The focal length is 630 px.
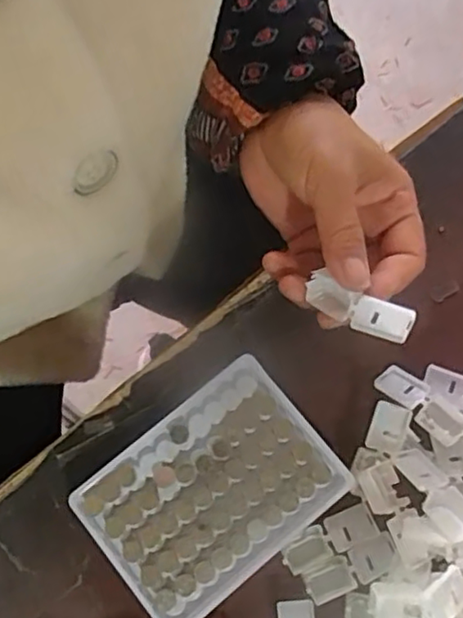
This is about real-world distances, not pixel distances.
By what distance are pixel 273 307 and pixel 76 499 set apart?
0.16 m

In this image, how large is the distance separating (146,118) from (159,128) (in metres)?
0.02

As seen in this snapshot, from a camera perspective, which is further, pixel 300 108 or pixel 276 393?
pixel 276 393

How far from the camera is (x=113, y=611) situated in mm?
340

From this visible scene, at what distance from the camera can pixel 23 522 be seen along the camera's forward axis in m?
0.35

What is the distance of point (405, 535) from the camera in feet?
1.06

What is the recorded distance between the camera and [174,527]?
0.34 meters

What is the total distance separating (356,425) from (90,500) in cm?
15.7

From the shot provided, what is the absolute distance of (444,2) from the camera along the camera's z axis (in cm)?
130.7

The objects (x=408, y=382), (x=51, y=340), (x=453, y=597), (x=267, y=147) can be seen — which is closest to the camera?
(x=453, y=597)

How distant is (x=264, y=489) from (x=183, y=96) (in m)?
0.21

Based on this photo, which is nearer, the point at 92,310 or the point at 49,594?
the point at 49,594

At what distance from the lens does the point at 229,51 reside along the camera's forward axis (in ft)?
1.13

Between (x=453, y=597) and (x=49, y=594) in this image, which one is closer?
(x=453, y=597)

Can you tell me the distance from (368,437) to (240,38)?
0.23 meters

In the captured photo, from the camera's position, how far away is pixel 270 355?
1.250 feet

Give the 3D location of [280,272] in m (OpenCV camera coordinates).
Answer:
(0.026, -0.019, 0.331)

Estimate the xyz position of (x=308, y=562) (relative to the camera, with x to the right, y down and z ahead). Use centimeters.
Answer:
(4.3, 14.0, 34.6)

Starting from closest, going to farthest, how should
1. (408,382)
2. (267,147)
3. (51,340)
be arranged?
(267,147)
(408,382)
(51,340)

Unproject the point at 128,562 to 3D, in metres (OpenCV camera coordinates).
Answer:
(-0.055, 0.136, 0.333)

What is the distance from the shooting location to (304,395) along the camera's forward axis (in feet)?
1.23

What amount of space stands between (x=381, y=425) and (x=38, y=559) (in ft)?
0.68

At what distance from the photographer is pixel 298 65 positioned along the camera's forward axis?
0.32 m
